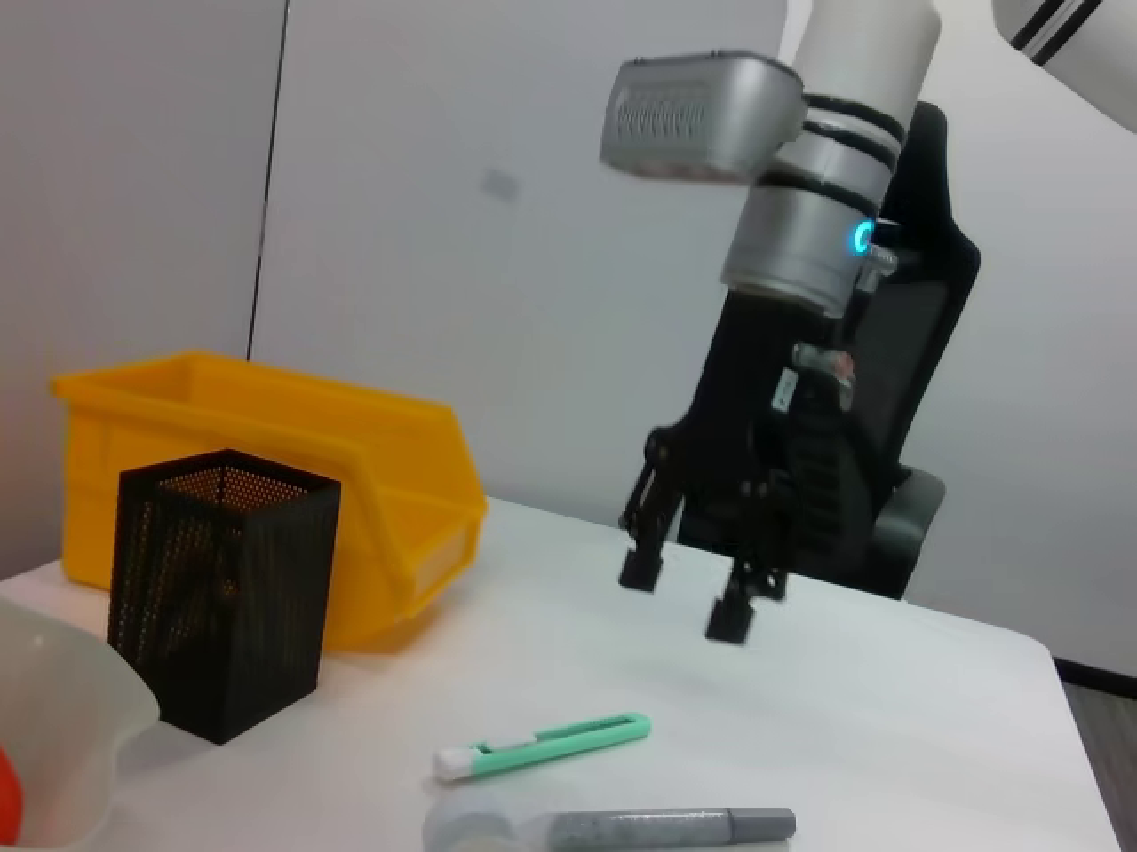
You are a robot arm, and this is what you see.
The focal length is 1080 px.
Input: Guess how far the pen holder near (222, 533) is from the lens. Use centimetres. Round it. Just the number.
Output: 46
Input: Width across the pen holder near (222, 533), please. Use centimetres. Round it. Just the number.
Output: 9
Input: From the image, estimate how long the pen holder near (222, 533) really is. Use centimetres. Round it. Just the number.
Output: 14
